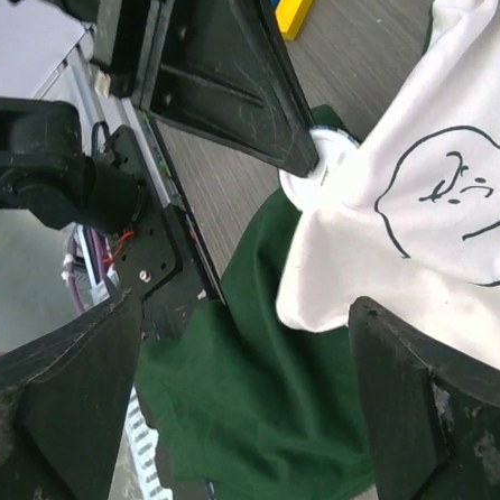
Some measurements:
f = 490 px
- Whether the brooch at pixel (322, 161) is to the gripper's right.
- Yep.
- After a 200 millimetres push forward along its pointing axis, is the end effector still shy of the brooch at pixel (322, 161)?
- Nope.
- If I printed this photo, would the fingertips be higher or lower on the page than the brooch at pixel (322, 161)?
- Lower.
